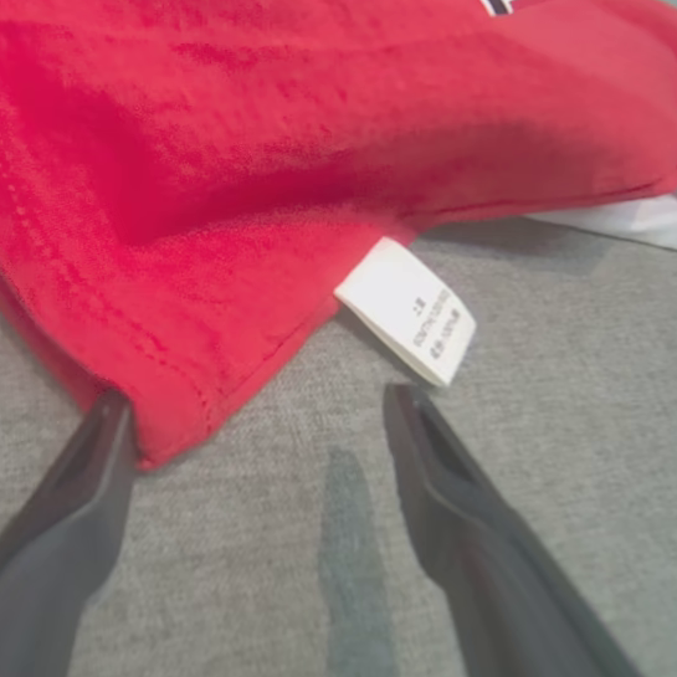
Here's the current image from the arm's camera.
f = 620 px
Q1. What's the grasp width for the white care label at (391, 290) (centimeters)?
A1. about 3.1 centimeters

Q2. What's the straight distance from the white care label at (391, 290) over to the red cloth at (199, 93) (centimeters)?
A2. about 5.8 centimeters

Q3. Please identify which of the white care label at (391, 290) and the red cloth at (199, 93) is nearest the camera.
A3. the red cloth

